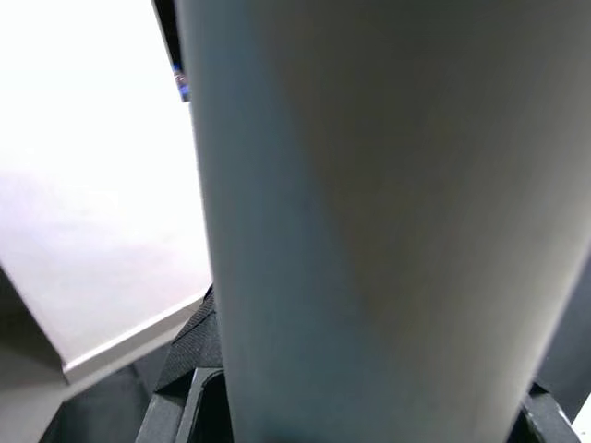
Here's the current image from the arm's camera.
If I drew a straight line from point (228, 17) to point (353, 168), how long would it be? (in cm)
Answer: Around 2 centimeters, point to point.
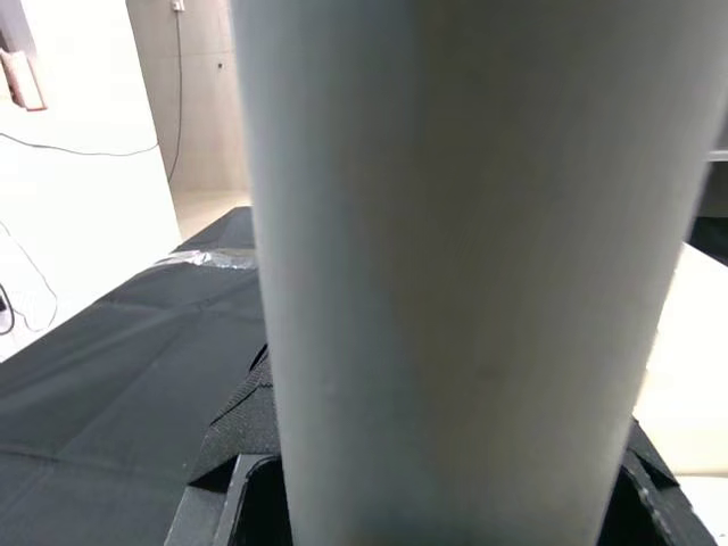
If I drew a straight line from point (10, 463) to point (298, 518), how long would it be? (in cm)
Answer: Around 35 centimeters, point to point.
